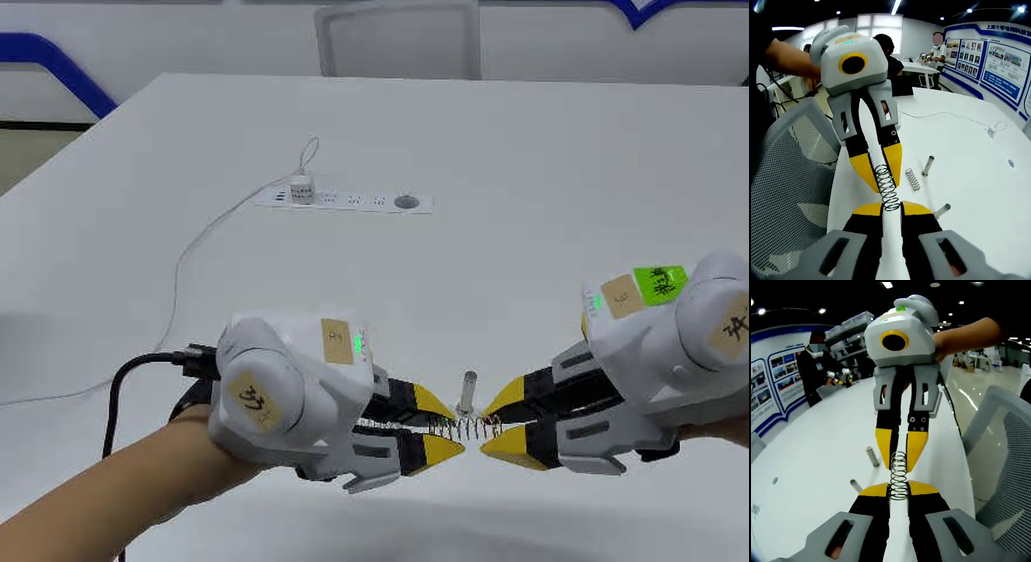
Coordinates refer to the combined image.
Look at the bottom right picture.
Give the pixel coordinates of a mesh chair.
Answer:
[1020,457]

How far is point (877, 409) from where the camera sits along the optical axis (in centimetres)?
14.6

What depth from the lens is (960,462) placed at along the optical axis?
23.3 cm

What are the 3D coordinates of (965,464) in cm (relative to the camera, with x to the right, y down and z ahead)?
(16.2, 9.3, 22.3)

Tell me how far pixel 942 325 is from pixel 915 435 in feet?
20.939

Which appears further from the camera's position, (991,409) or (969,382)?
(969,382)

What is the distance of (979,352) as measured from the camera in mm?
3449

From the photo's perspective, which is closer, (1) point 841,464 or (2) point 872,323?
(2) point 872,323

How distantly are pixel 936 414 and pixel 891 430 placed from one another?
0.052 metres

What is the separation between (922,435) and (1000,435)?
0.724 ft

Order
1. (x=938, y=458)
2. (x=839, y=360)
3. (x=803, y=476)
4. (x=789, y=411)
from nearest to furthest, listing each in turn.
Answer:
(x=938, y=458) → (x=803, y=476) → (x=789, y=411) → (x=839, y=360)

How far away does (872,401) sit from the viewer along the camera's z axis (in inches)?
27.46

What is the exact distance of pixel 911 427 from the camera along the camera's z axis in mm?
129

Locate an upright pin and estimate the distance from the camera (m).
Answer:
(873, 456), 0.269 m

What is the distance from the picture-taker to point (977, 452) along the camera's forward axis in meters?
0.254

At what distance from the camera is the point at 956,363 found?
4.806 metres

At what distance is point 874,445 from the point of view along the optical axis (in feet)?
1.170

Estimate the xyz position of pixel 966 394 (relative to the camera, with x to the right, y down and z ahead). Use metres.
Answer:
(1.798, -0.675, 2.507)

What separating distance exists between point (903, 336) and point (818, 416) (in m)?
0.819
